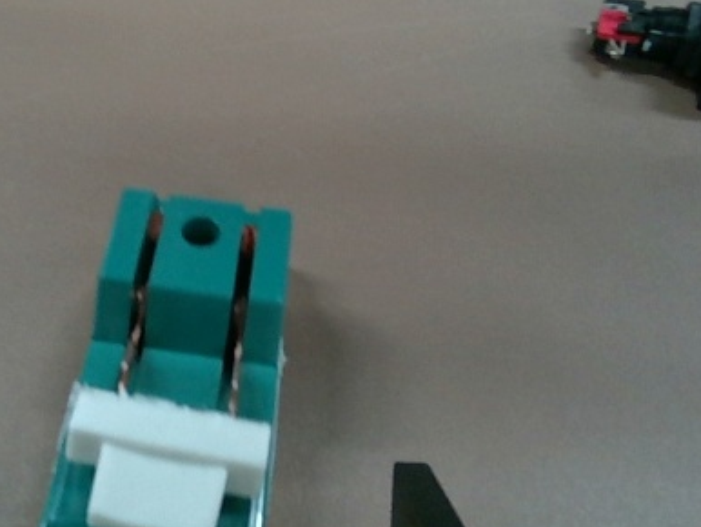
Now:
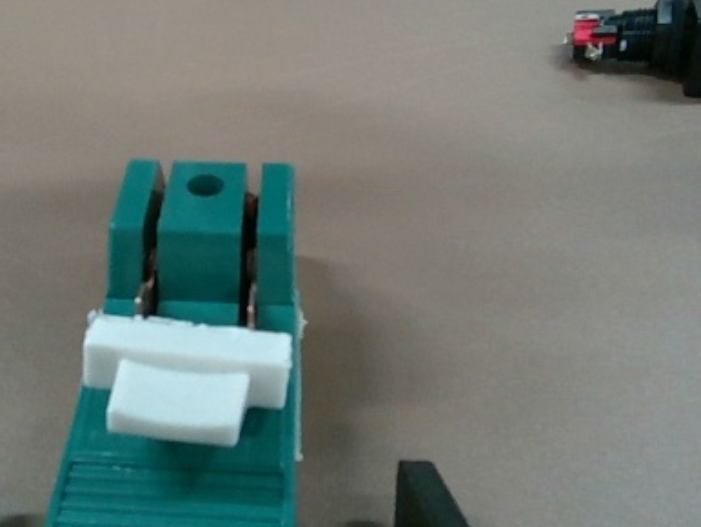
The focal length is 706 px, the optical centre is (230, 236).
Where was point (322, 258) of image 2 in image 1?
[308, 272]
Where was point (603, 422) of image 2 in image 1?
[551, 479]
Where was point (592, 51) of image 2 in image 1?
[614, 49]
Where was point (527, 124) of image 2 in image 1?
[534, 127]
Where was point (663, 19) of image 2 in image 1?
[693, 24]
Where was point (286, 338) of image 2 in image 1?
[266, 430]
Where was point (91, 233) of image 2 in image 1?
[79, 214]
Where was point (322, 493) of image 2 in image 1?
out of view
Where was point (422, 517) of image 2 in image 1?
on the gripper
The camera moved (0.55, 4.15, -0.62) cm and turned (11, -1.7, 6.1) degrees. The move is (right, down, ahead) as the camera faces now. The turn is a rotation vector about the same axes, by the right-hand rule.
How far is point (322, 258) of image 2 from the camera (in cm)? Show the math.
In image 1: (308, 272)
Lens distortion: small
Corrected for the turn = (308, 272) rotated by (-11, 1.7, -6.1) degrees = (343, 401)
Disparity in y = 401 - 258 = 143 px
Pixels from centre = 401 - 236 = 165 px
Depth = (focal length * move down - pixels from centre * move ahead) / disparity = (706 * 4.15 - 165 * (-0.62)) / 143 = (2929.9 - (-102.3)) / 143 = 3032.2 / 143 = 21.2 cm
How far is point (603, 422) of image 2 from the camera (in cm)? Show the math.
In image 1: (551, 479)
Lens distortion: small
Corrected for the turn = (551, 479) rotated by (-11, 1.7, -6.1) degrees = (640, 606)
Disparity in y = 606 - 422 = 184 px
Pixels from centre = 606 - 236 = 370 px
Depth = (focal length * move down - pixels from centre * move ahead) / disparity = (706 * 4.15 - 370 * (-0.62)) / 184 = (2929.9 - (-229.4)) / 184 = 3159.3 / 184 = 17.2 cm
